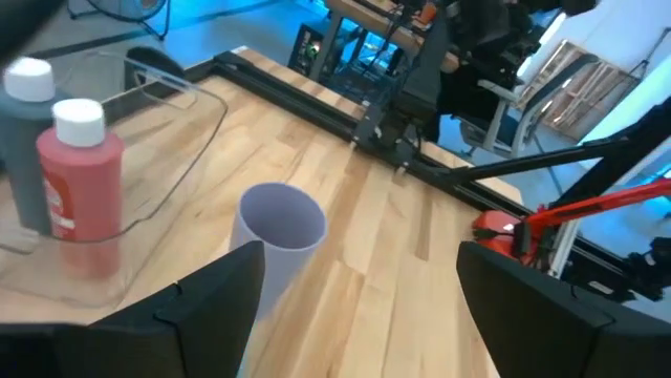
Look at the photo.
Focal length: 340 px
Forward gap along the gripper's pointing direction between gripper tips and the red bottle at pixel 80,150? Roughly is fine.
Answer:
13 centimetres
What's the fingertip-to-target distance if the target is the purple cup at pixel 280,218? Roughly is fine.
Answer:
22 centimetres
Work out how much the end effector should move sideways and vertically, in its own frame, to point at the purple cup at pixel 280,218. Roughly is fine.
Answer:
7 centimetres to the left; 8 centimetres down
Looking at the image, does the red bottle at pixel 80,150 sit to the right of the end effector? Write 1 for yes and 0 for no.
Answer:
0
